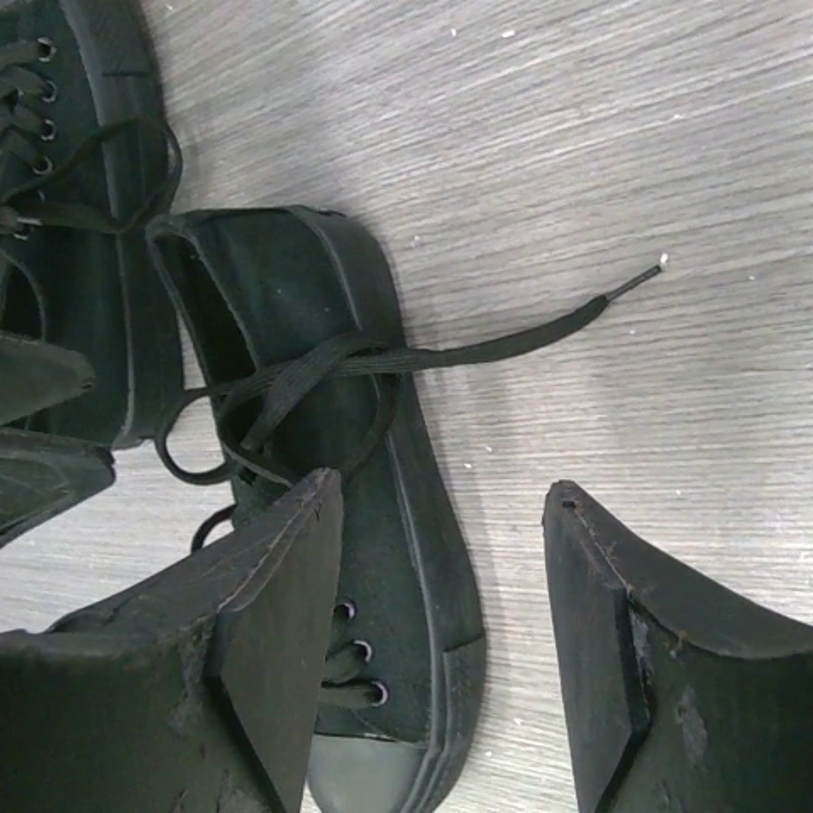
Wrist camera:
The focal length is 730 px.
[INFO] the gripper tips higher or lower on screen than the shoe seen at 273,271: lower
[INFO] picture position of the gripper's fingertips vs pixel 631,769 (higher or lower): higher
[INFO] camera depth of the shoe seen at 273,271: 0.246 metres
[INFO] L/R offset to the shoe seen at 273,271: left: 0.058 metres
